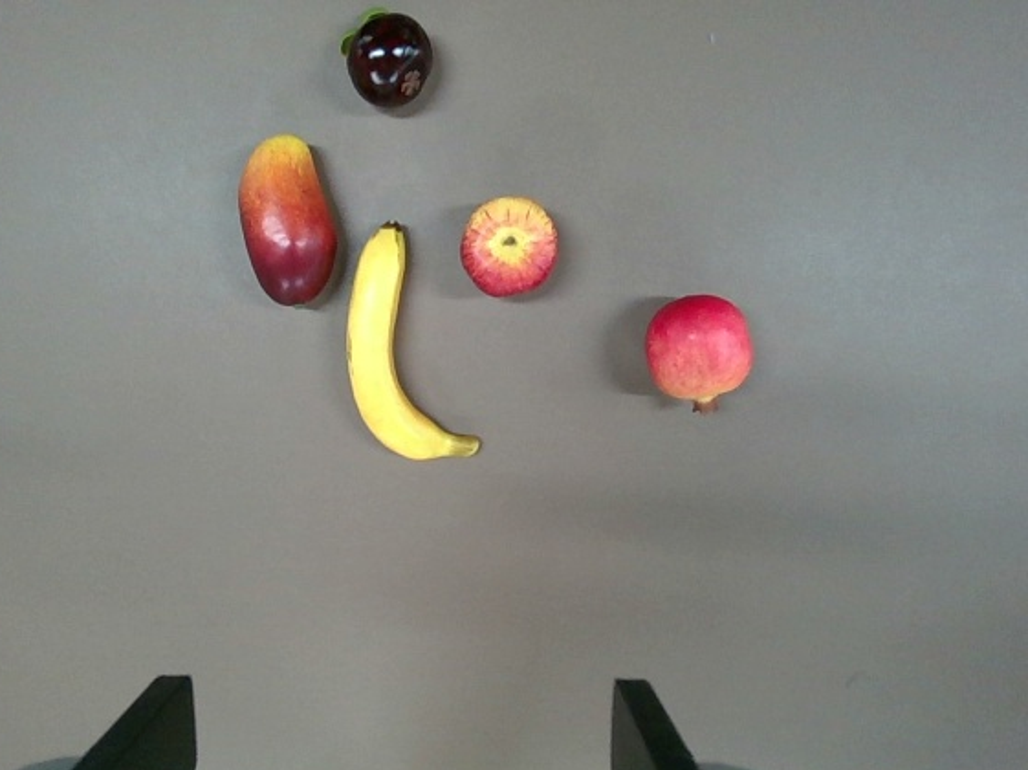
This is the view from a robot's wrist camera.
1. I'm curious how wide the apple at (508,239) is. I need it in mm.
The estimated width of the apple at (508,239) is 67 mm.
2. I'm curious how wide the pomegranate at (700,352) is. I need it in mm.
The estimated width of the pomegranate at (700,352) is 75 mm.
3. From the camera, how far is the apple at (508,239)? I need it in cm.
The camera sees the apple at (508,239) at a depth of 49.4 cm.
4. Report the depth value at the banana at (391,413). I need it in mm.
Measured from the camera, the banana at (391,413) is 556 mm away.
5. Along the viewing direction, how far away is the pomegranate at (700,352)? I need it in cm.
From the lens, the pomegranate at (700,352) is about 49.6 cm away.
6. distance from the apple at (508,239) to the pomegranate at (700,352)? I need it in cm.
As the crow flies, the apple at (508,239) to the pomegranate at (700,352) is 15.6 cm.
